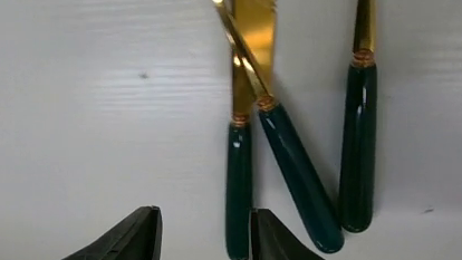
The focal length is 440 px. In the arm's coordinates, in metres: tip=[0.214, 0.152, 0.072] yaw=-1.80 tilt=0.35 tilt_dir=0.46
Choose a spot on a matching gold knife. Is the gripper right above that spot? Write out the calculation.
Matching gold knife: at (238, 188)
Spot straight below the gripper: (235, 139)
Gap right in the picture: about 0.002 m
Gap up in the picture: about -0.025 m
Picture right, in the arm's axes = (cos(yaw), sin(yaw)) = (cos(-1.80), sin(-1.80)) = (-0.227, -0.974)
Picture up, in the arm's axes = (-sin(yaw), cos(yaw)) = (0.974, -0.227)
Move = gap right * picture right + gap up * picture up = 0.002 * (-0.227, -0.974) + (-0.025) * (0.974, -0.227) = (-0.025, 0.004) m
Goal = tip + move = (0.214, 0.152) + (-0.025, 0.004) = (0.189, 0.156) m
Distance to move = sqrt((-0.025)^2 + 0.004^2) = 0.025 m
Lined up (within 0.02 m)? 0.025 >= 0.02, so no
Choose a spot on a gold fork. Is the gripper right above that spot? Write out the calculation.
Gold fork: at (358, 150)
Spot straight below the gripper: (235, 139)
Gap right in the picture: about 0.052 m
Gap up in the picture: about 0.003 m
Picture right, in the arm's axes = (cos(yaw), sin(yaw)) = (cos(-1.80), sin(-1.80)) = (-0.227, -0.974)
Picture up, in the arm's axes = (-sin(yaw), cos(yaw)) = (0.974, -0.227)
Move = gap right * picture right + gap up * picture up = 0.052 * (-0.227, -0.974) + 0.003 * (0.974, -0.227) = (-0.009, -0.051) m
Goal = tip + move = (0.214, 0.152) + (-0.009, -0.051) = (0.205, 0.101) m
Distance to move = sqrt((-0.009)^2 + (-0.051)^2) = 0.052 m
Lined up (within 0.02 m)? 0.052 >= 0.02, so no
